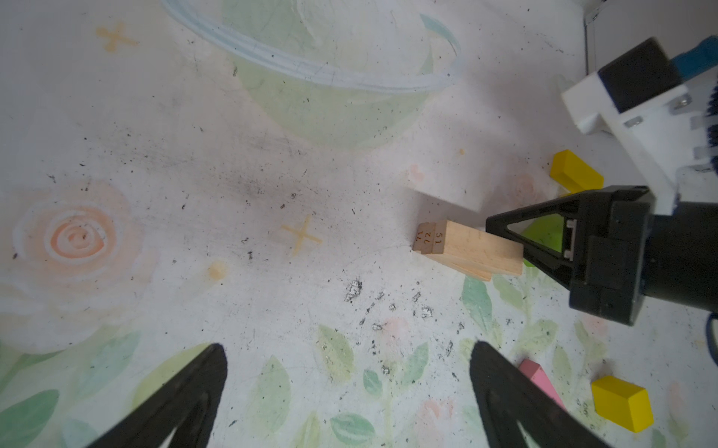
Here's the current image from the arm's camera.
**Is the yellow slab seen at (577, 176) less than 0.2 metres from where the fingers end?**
No

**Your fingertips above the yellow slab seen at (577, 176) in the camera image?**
No

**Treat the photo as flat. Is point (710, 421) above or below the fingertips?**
Below

